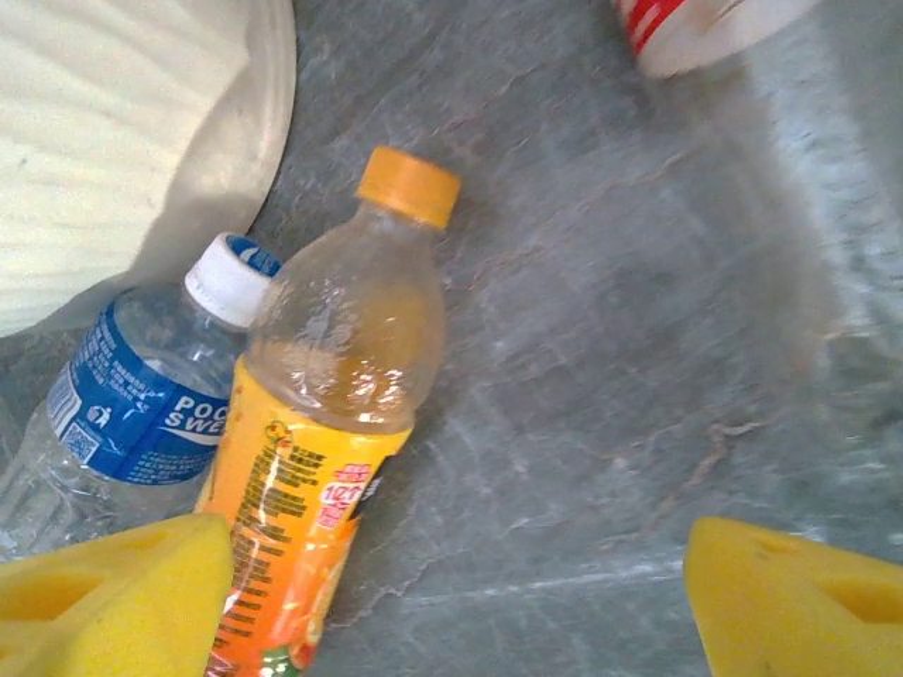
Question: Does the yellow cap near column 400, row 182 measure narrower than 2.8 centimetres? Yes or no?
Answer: Yes

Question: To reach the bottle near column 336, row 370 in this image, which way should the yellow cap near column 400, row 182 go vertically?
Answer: Down

